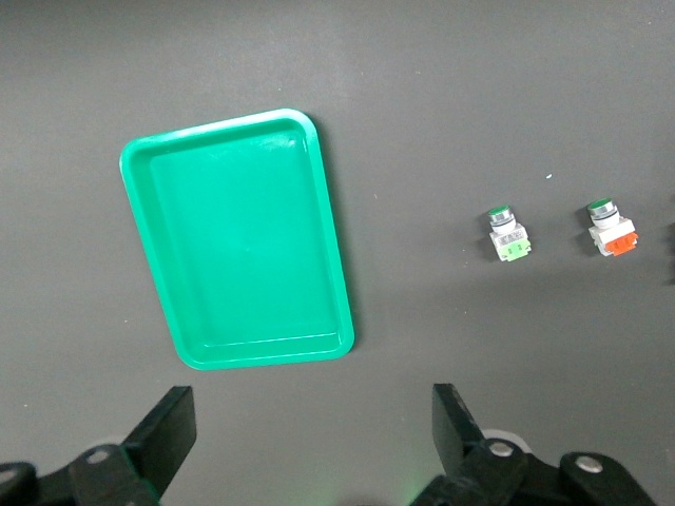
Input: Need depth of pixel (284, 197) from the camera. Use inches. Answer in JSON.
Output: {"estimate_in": 21.1}
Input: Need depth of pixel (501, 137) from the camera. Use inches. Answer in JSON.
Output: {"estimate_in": 18.9}
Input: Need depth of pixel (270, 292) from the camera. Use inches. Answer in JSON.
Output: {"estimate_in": 22.7}
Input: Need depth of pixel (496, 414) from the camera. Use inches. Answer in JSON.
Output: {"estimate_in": 23.0}
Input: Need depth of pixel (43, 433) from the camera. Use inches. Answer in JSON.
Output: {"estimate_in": 28.2}
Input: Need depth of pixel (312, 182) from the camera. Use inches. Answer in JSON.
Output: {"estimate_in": 20.5}
